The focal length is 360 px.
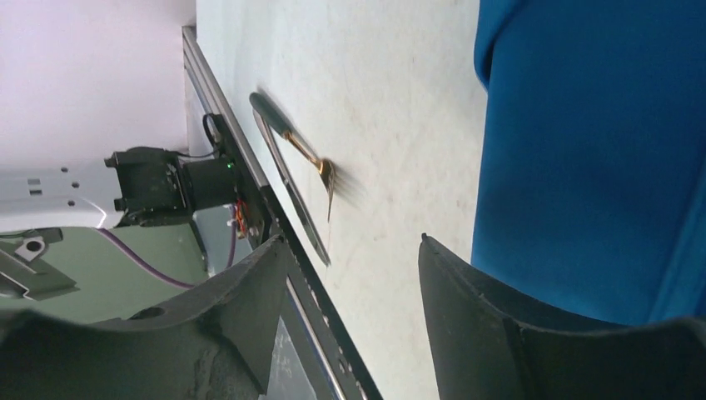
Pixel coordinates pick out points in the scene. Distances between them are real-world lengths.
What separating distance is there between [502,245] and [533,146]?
4.4 centimetres

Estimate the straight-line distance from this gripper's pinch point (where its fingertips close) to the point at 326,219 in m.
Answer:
0.156

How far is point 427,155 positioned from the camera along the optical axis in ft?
0.624

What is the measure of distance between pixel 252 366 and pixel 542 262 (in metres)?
0.111

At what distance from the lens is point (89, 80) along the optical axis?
59.2cm

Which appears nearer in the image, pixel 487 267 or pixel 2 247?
pixel 487 267

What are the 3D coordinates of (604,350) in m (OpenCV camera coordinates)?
(0.030, 0.018, 0.043)

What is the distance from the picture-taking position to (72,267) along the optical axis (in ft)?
3.215

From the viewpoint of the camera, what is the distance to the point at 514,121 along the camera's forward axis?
0.138 m

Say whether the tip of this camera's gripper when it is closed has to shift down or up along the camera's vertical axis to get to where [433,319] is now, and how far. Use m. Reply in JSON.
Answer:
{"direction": "down", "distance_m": 0.022}

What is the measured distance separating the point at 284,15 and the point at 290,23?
0.043 feet

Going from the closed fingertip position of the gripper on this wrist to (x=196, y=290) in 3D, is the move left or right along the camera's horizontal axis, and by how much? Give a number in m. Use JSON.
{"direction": "left", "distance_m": 0.038}

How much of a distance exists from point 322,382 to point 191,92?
52.6 centimetres

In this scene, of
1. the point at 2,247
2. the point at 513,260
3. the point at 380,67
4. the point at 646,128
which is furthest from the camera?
the point at 2,247

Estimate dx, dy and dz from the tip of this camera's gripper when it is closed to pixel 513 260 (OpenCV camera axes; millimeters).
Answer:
(67, 8, 0)

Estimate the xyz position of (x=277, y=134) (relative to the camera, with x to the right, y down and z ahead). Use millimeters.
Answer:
(-77, -64, 352)

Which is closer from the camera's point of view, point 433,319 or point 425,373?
point 433,319

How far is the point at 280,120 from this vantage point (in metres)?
0.331

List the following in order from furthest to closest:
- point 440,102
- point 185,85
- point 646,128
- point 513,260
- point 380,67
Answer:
point 185,85 > point 380,67 > point 440,102 > point 513,260 > point 646,128

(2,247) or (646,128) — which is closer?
(646,128)

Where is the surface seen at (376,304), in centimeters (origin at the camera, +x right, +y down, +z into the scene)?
(1.5, 7.7, 26.5)

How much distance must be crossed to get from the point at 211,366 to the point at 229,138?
0.439 m

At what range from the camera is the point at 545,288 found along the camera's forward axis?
0.457 ft

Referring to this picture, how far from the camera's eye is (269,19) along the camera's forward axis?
317 millimetres

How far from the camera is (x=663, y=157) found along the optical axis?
4.11 inches

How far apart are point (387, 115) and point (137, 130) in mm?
679

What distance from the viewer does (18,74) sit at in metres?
0.537
